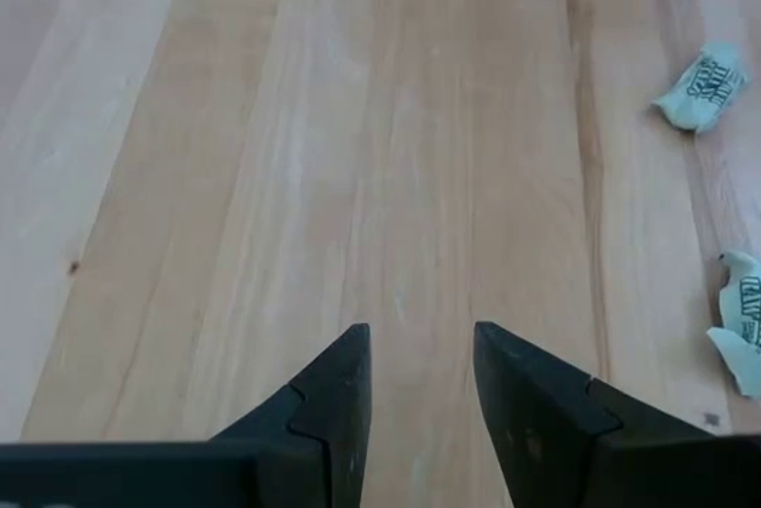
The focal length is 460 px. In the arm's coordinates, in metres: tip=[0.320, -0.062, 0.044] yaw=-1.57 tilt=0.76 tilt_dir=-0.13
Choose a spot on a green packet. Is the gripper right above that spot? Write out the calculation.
Green packet: pixel (709, 86)
Spot straight below the gripper: (388, 370)
Offset right in the image: about 0.144 m
Offset up in the image: about 0.125 m
Image right, in the arm's axes = (cos(yaw), sin(yaw)) = (cos(-1.57), sin(-1.57)) = (0.001, -1.000)
Image up, in the arm's axes = (-sin(yaw), cos(yaw)) = (1.000, 0.001)
Move = offset right * image right + offset up * image up = 0.144 * (0.001, -1.000) + 0.125 * (1.000, 0.001) = (0.125, -0.144) m
New position = tip + move = (0.320, -0.062) + (0.125, -0.144) = (0.445, -0.206) m
Distance to move = sqrt(0.125^2 + (-0.144)^2) = 0.191 m
Lined up (within 0.02 m)? 0.191 >= 0.02, so no
